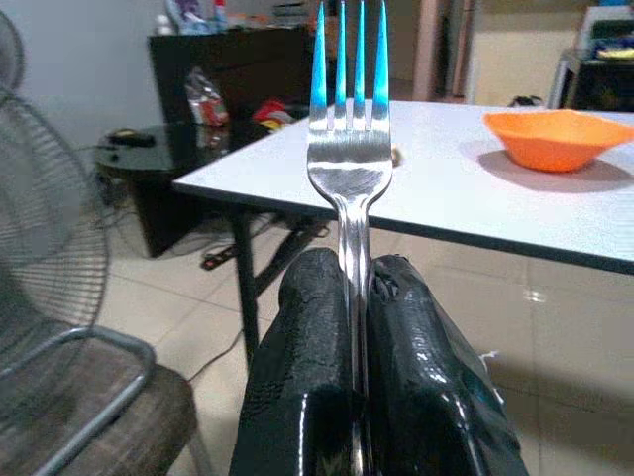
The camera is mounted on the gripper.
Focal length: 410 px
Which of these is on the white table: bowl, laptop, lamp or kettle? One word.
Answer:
Bowl
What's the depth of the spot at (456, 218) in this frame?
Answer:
around 43.4 cm
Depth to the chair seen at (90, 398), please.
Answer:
around 55.8 cm
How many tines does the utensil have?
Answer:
Four tines
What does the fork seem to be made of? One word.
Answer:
Metal
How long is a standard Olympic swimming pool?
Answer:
50 metres
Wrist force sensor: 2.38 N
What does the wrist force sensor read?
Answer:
2.38 N
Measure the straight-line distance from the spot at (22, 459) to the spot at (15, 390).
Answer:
around 12.2 cm
